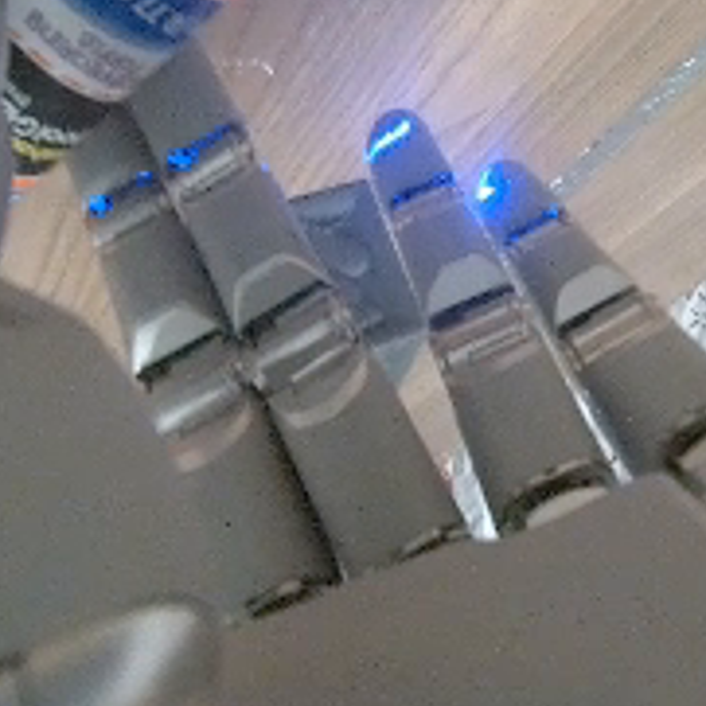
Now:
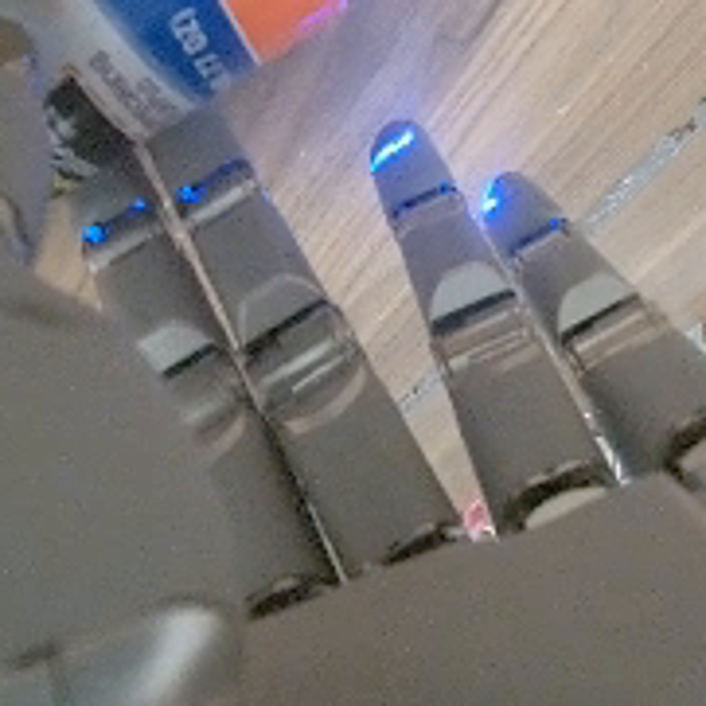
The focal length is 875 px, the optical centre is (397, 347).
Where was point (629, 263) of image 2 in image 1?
[686, 163]
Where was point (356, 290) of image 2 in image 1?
hidden
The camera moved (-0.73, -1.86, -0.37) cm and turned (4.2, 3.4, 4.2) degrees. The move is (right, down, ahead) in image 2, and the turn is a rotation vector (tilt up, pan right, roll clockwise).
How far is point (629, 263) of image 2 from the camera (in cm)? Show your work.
Same point in image 1: (686, 163)
Lens distortion: small, but non-square pixels can throw off triangulation
Depth: about 40.3 cm
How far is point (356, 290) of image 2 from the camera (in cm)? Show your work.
Same point in image 1: hidden, so can't triangulate
Depth: about 28.4 cm
